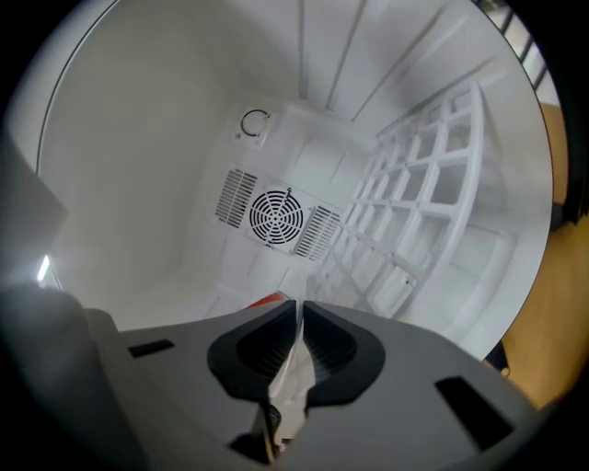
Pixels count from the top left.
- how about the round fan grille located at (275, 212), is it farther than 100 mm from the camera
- Yep.
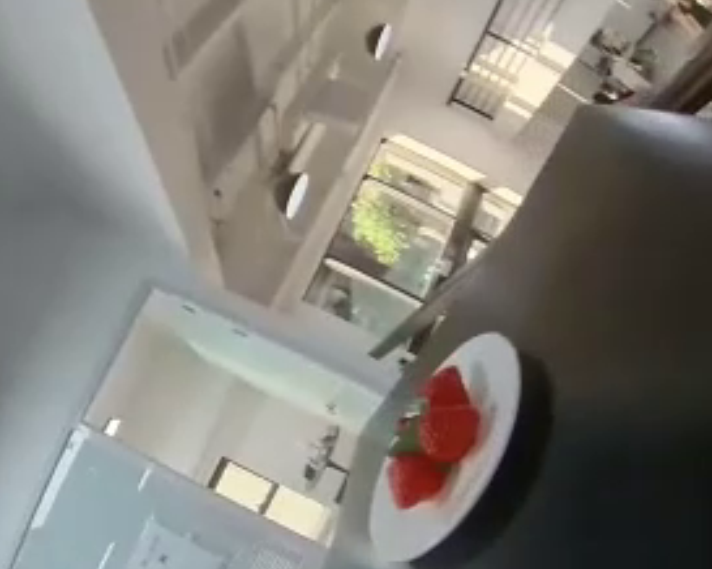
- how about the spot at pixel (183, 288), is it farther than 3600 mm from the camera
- Nope.
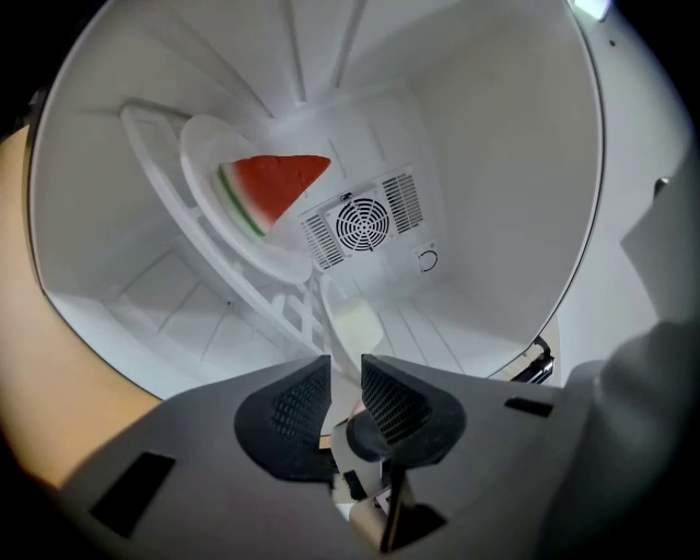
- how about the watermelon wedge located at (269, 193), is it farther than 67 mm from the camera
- Yep.
